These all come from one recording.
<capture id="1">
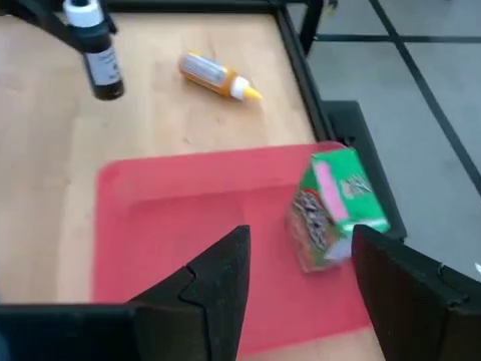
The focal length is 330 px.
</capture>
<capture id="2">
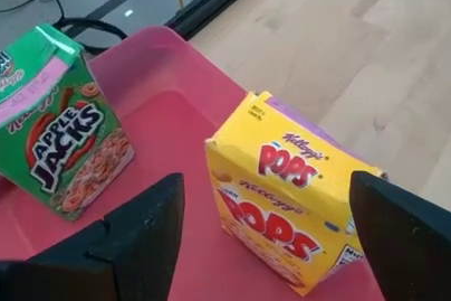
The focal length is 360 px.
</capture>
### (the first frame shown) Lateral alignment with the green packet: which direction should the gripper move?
right

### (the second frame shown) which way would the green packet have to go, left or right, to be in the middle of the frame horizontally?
right

